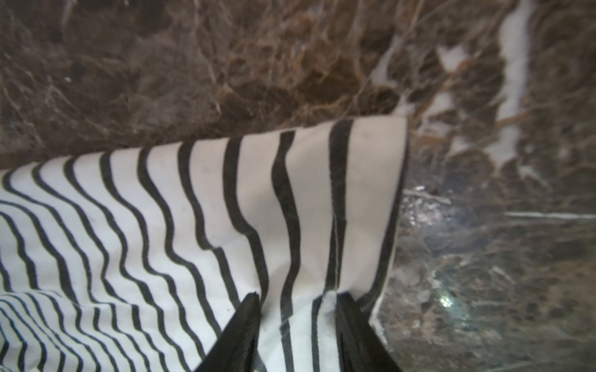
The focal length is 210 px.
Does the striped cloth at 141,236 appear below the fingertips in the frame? No.
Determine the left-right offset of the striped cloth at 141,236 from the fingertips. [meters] Left 0.07 m.
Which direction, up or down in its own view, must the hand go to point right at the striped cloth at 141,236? Up.
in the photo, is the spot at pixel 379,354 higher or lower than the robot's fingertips Lower.
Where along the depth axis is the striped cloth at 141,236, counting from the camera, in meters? 0.10 m.
